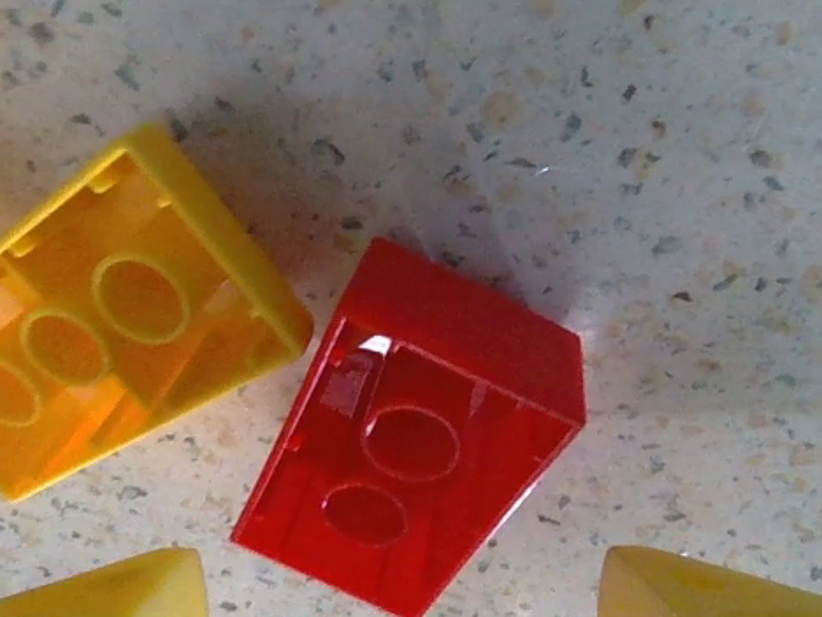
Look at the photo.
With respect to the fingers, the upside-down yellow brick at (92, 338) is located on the left.
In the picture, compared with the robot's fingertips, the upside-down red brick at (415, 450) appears higher.
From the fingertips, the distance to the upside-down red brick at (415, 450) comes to 1.9 centimetres.
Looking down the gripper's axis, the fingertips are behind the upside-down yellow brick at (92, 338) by 1.4 centimetres.
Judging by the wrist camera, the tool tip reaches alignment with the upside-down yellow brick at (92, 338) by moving up.
